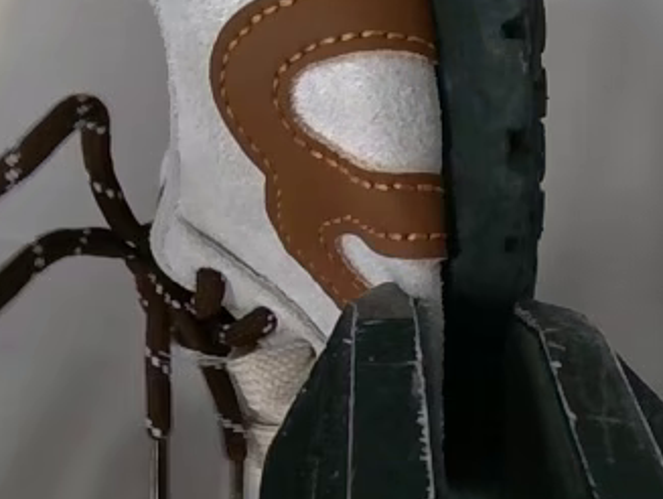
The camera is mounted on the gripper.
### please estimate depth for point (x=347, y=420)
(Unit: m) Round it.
Roughly 0.07 metres.

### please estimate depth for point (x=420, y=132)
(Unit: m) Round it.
Roughly 0.10 metres.

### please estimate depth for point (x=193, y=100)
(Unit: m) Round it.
Roughly 0.12 metres.

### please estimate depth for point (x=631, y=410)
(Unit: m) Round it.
Roughly 0.07 metres.

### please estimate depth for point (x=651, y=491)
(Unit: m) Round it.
Roughly 0.06 metres.

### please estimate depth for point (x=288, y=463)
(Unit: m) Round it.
Roughly 0.07 metres.

